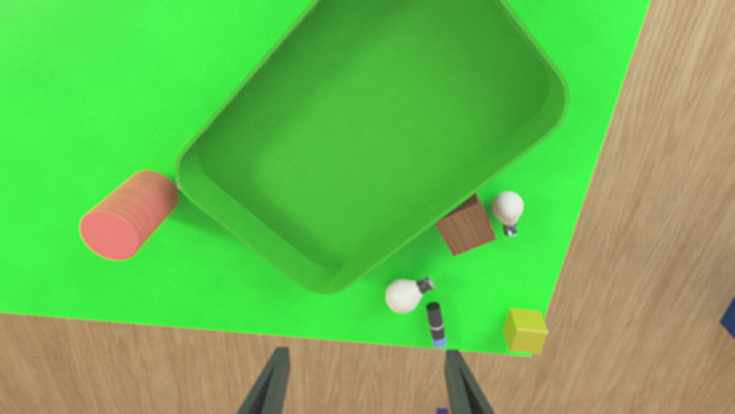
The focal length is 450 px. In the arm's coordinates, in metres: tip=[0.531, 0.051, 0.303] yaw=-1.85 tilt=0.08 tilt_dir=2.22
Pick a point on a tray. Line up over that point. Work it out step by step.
Tray: pixel (370, 130)
Going straight down, the gripper lands at: (384, 117)
Gap right in the picture ≈ -0.011 m
Gap up in the picture ≈ -0.012 m
Picture right, in the arm's axes = (cos(yaw), sin(yaw)) = (cos(-1.85), sin(-1.85)) = (-0.276, -0.961)
Picture up, in the arm's axes = (-sin(yaw), cos(yaw)) = (0.961, -0.276)
Move = gap right · picture right + gap up · picture up = -0.011 · (-0.276, -0.961) + (-0.012) · (0.961, -0.276) = (-0.008, 0.014) m
New position = tip + move = (0.531, 0.051) + (-0.008, 0.014) = (0.523, 0.065) m
Length of the move = √((-0.008)² + 0.014²) = 0.016 m
Lined up to begin with (within 0.02 m)? 0.016 < 0.02, so yes
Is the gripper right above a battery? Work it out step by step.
Battery: pixel (435, 324)
Going straight down, the gripper lands at: (384, 117)
Gap right in the picture ≈ 0.054 m
Gap up in the picture ≈ -0.204 m
Picture right, in the arm's axes = (cos(yaw), sin(yaw)) = (cos(-1.85), sin(-1.85)) = (-0.276, -0.961)
Picture up, in the arm's axes = (-sin(yaw), cos(yaw)) = (0.961, -0.276)
Move = gap right · picture right + gap up · picture up = 0.054 · (-0.276, -0.961) + (-0.204) · (0.961, -0.276) = (-0.211, 0.004) m
New position = tip + move = (0.531, 0.051) + (-0.211, 0.004) = (0.320, 0.055) m
Length of the move = √((-0.211)² + 0.004²) = 0.211 m
Lined up (within 0.02 m)? 0.211 ≥ 0.02, so no
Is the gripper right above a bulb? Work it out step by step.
Bulb: pixel (508, 211)
Going straight down, the gripper lands at: (384, 117)
Gap right in the picture ≈ 0.101 m
Gap up in the picture ≈ -0.069 m
Picture right, in the arm's axes = (cos(yaw), sin(yaw)) = (cos(-1.85), sin(-1.85)) = (-0.276, -0.961)
Picture up, in the arm's axes = (-sin(yaw), cos(yaw)) = (0.961, -0.276)
Move = gap right · picture right + gap up · picture up = 0.101 · (-0.276, -0.961) + (-0.069) · (0.961, -0.276) = (-0.094, -0.078) m
New position = tip + move = (0.531, 0.051) + (-0.094, -0.078) = (0.437, -0.027) m
Length of the move = √((-0.094)² + (-0.078)²) = 0.122 m
Lined up (within 0.02 m)? 0.122 ≥ 0.02, so no
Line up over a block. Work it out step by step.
Block: pixel (466, 227)
Going straight down, the gripper lands at: (384, 117)
Gap right in the picture ≈ 0.068 m
Gap up in the picture ≈ -0.077 m
Picture right, in the arm's axes = (cos(yaw), sin(yaw)) = (cos(-1.85), sin(-1.85)) = (-0.276, -0.961)
Picture up, in the arm's axes = (-sin(yaw), cos(yaw)) = (0.961, -0.276)
Move = gap right · picture right + gap up · picture up = 0.068 · (-0.276, -0.961) + (-0.077) · (0.961, -0.276) = (-0.093, -0.044) m
New position = tip + move = (0.531, 0.051) + (-0.093, -0.044) = (0.438, 0.007) m
Length of the move = √((-0.093)² + (-0.044)²) = 0.103 m
Lined up to begin with (within 0.02 m)? 0.103 ≥ 0.02, so no
